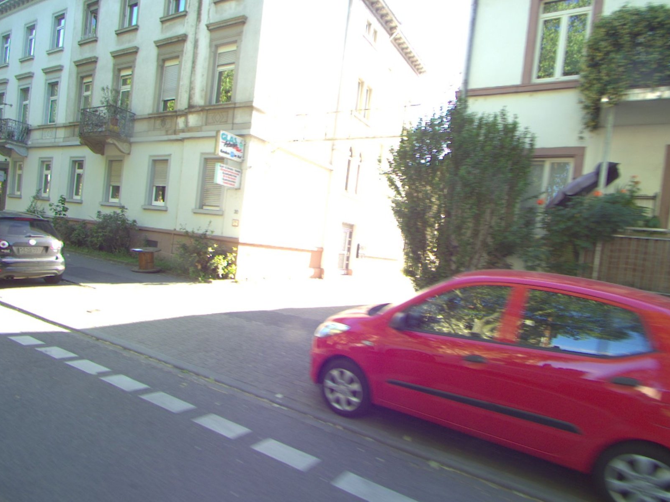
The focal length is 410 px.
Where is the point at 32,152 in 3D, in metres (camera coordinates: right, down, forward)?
(-15.28, -4.80, 20.64)

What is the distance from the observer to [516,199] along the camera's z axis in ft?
25.6

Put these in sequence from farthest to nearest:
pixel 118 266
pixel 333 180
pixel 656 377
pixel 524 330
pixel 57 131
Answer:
pixel 57 131 → pixel 333 180 → pixel 118 266 → pixel 524 330 → pixel 656 377

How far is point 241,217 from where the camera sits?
13.1 meters

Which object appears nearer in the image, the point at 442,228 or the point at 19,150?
the point at 442,228

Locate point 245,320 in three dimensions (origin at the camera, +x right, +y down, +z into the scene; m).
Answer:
(-1.66, 1.24, 7.58)

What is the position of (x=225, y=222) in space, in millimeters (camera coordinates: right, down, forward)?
(-3606, -888, 13436)

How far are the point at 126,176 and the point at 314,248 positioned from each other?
8.06 m

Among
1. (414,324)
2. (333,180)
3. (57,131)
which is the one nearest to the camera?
(414,324)

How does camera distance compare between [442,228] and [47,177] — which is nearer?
[442,228]

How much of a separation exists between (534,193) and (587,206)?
2.34m

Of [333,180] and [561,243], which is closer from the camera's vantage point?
[561,243]

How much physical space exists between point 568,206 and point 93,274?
39.4ft

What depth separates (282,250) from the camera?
49.1 feet

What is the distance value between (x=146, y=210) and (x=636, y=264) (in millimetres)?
15148

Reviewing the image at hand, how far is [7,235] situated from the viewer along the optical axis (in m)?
8.47

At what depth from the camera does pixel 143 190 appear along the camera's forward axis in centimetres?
1592

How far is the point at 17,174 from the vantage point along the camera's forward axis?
21677 millimetres

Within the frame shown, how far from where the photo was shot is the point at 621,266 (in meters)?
6.92

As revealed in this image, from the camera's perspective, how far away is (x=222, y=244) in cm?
1341

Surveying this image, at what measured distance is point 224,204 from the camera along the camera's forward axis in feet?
44.2

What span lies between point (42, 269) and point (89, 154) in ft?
35.8

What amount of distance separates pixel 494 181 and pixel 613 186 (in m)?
2.63
